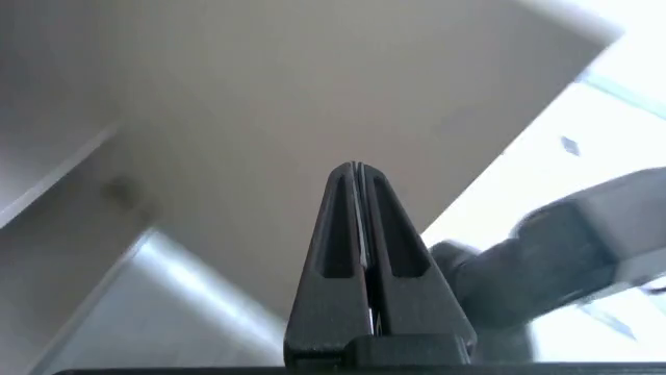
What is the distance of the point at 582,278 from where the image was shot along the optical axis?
29.9 cm

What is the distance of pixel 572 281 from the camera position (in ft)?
1.002

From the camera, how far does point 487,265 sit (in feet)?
1.233

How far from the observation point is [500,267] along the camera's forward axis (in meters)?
0.362

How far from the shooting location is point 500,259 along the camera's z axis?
364mm

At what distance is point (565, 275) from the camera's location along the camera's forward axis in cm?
31.1

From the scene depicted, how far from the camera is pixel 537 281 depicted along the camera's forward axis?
13.01 inches
